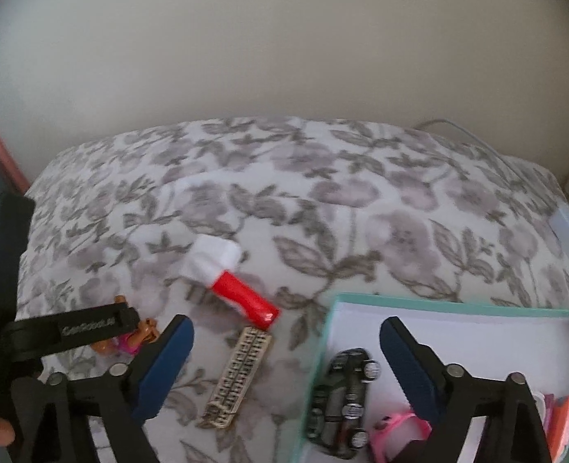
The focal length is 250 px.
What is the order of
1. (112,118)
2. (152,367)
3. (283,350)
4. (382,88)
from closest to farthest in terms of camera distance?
1. (152,367)
2. (283,350)
3. (382,88)
4. (112,118)

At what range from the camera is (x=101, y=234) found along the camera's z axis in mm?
277

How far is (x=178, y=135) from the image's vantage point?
387 mm

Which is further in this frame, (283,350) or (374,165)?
(374,165)

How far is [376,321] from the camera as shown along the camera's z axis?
0.174 m

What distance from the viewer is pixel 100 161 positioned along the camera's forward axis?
0.405 m

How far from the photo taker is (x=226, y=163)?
314 millimetres

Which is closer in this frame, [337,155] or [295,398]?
[295,398]

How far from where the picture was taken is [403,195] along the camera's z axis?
248mm

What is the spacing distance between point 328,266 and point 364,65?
0.991 ft

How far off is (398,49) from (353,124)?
0.143 meters

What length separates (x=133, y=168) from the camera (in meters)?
0.354

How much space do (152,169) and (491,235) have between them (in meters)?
0.453

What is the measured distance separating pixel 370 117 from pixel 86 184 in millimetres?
520

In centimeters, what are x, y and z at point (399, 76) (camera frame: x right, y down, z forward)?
(16.9, -23.4, 29.6)

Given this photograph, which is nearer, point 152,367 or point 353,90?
point 152,367

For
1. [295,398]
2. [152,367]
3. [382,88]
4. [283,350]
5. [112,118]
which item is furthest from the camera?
[112,118]

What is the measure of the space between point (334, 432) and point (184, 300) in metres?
0.164

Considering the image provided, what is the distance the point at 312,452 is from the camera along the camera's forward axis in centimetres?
12.2

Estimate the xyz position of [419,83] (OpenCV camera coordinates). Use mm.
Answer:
(201, -226, 292)

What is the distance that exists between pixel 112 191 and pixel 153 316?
24.6 cm

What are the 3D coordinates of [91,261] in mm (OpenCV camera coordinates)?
(-238, 33, 243)

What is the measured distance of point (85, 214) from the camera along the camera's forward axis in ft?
1.021
